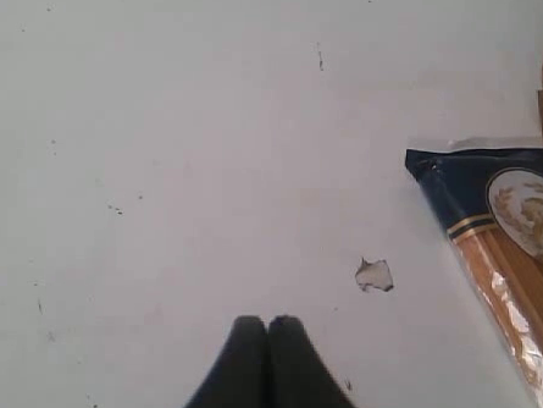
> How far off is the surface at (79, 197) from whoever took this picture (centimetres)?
Around 32.0 cm.
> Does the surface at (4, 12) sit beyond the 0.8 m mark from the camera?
Nope
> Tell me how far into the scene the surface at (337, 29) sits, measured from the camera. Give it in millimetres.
It's about 513 mm away.
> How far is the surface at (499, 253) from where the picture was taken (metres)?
Depth: 0.314 m.
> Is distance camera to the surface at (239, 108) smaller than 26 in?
Yep
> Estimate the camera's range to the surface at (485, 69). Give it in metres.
About 0.509 m from the camera.
